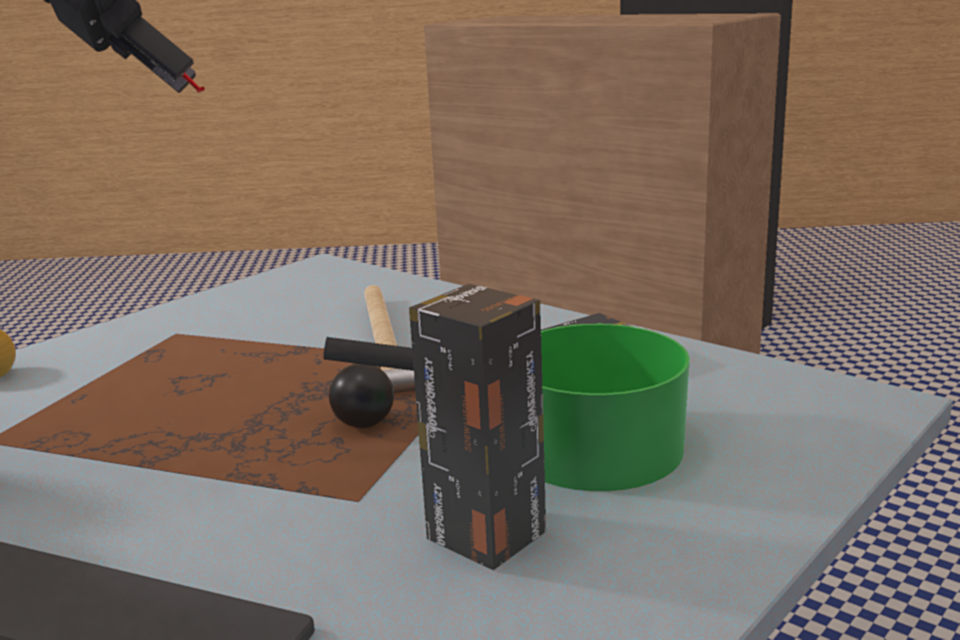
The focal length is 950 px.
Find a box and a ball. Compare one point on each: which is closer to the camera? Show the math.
Box: at (480, 421), depth ≈ 69.0 cm
Ball: at (361, 395), depth ≈ 93.3 cm
Depths: 69.0 < 93.3
Answer: box
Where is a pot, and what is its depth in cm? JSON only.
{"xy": [591, 423], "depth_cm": 80.9}
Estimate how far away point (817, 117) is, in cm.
429.8
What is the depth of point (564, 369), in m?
0.966
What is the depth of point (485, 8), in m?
4.156
